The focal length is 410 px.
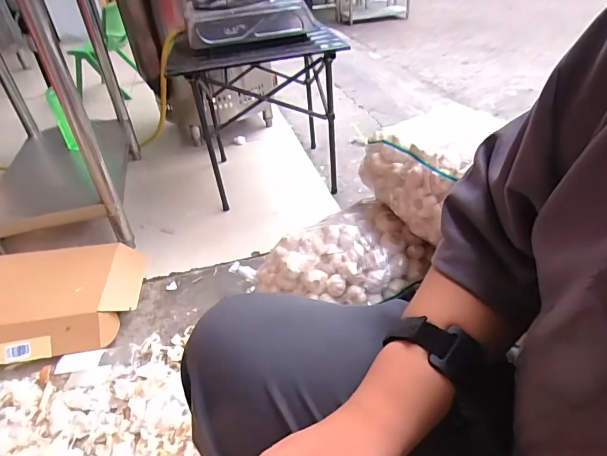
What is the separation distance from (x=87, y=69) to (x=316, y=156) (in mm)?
1533

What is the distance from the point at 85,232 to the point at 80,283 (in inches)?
9.09

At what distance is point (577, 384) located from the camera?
19.1 cm

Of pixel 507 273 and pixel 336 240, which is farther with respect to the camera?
pixel 336 240

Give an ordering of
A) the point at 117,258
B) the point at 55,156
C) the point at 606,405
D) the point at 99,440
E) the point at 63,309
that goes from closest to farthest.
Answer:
the point at 606,405 < the point at 99,440 < the point at 63,309 < the point at 117,258 < the point at 55,156

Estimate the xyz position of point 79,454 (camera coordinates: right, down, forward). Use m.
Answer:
(-0.419, 0.423, 0.761)

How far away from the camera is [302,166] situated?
1716 millimetres

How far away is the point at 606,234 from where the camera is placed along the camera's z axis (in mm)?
186

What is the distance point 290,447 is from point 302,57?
1077mm

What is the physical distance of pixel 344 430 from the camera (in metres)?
0.26

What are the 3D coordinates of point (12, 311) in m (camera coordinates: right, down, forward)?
(-0.669, 0.191, 0.932)

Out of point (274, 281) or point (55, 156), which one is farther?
point (55, 156)

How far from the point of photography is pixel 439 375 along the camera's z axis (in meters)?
0.28

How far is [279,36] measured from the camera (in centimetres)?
118.7

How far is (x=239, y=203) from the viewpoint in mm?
1438

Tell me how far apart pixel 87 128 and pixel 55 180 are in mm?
638

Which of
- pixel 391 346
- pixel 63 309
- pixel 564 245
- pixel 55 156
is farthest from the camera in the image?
pixel 55 156

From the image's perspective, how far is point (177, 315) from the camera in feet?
3.40

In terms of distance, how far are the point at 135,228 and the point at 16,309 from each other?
455mm

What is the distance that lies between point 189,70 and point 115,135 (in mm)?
646

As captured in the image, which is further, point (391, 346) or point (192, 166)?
point (192, 166)

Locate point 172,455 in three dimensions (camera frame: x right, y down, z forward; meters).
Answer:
(-0.234, 0.404, 0.723)

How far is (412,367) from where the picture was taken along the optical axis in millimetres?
281
